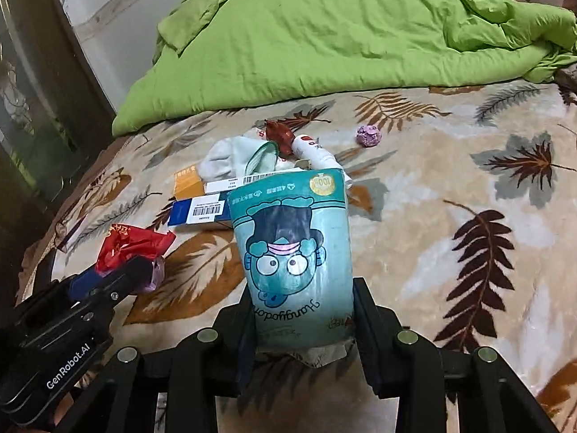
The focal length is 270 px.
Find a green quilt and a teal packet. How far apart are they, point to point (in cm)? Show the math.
Green quilt: pixel (367, 7), depth ≈ 47.8 cm
Teal packet: pixel (290, 223), depth ≈ 10.5 cm
Difference across the image ≈ 48.7 cm
Depth difference = 47.8 - 10.5 = 37.3 cm
Straight-line distance = √(difference across the image² + depth difference²) = √(48.7² + 37.3²) = 61.3 cm
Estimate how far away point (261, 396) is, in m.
0.163
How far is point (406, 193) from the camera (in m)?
0.266
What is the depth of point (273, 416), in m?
0.152
